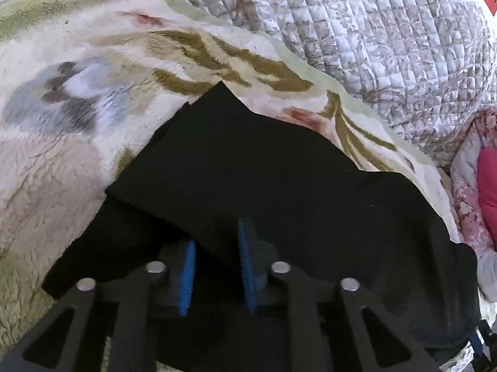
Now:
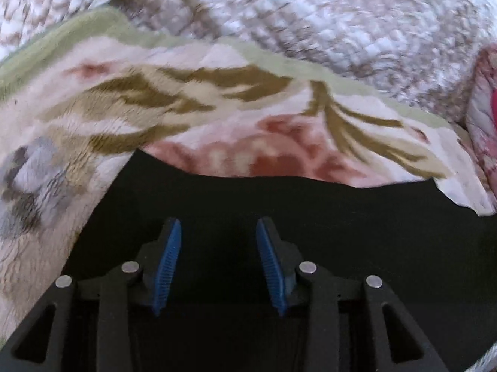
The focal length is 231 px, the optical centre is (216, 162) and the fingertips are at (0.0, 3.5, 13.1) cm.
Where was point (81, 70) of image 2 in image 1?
[135, 16]
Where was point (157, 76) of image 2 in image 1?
[210, 43]
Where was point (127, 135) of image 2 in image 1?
[183, 80]
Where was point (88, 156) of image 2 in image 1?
[153, 83]
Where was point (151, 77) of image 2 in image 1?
[206, 42]
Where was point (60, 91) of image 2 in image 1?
[115, 26]
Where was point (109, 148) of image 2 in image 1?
[170, 84]
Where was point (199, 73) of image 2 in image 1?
[242, 52]
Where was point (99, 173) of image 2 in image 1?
[156, 102]
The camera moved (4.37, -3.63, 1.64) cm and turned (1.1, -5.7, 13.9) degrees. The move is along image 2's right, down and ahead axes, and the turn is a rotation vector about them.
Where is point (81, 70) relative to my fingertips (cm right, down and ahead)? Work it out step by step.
Same point in image 1: (135, 16)
Lens distortion: too large to triangulate
Estimated depth ≈ 21.3 cm
Right of the camera ≈ -15.3 cm
Down from the camera ≈ -10.5 cm
From the fingertips = (right, down, depth) − fingertips = (-15.3, -10.5, 21.3) − (0.0, 3.5, 13.1) = (-15.3, -14.0, 8.2) cm
Is that point where the fingertips would close? no
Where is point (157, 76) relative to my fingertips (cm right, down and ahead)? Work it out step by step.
Same point in image 1: (210, 43)
Lens distortion: large, but it has little effect on this depth
Corrected for the turn = (210, 43) rotated by (-1.1, 5.7, -13.9) degrees = (205, 51)
Shift in x = 205 − 157 = 48 px
Pixels from centre = 205 − 216 = -11 px
Depth = (focal length × move right − pixels from centre × move ahead) / shift = (231 × 4.37 − (-11) × 1.64) / 48 = (1009.47 − (-18.04)) / 48 = 1027.51 / 48 = 21.4 cm
Right of the camera ≈ -6.0 cm
Down from the camera ≈ -8.7 cm
From the fingertips = (right, down, depth) − fingertips = (-6.0, -8.7, 21.4) − (0.0, 3.5, 13.1) = (-6.0, -12.2, 8.3) cm
Is that point where the fingertips would close? no
